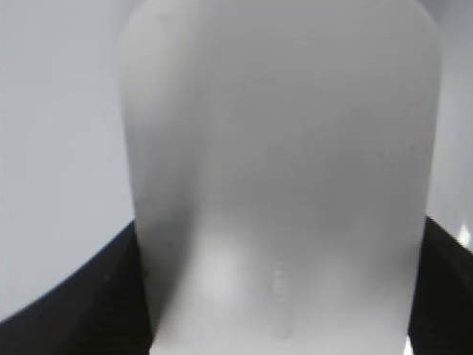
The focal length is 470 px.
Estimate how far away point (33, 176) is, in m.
0.210
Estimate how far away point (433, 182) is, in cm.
20.6
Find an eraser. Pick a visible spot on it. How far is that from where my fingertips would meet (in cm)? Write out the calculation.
Where the fingertips would meet: pixel (280, 244), depth ≈ 12.1 cm
Eraser: pixel (280, 153), depth ≈ 9.4 cm
Ahead = object depth − fingertip depth = 9.4 − 12.1 = -2.7 cm
Right of the fingertips ≈ 0.0 cm
Down from the fingertips ≈ -2.4 cm
Total distance = √(ahead² + right² + down²) = √((-2.7)² + 0.0² + (-2.4)²) = 3.6 cm
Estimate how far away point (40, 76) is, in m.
0.193
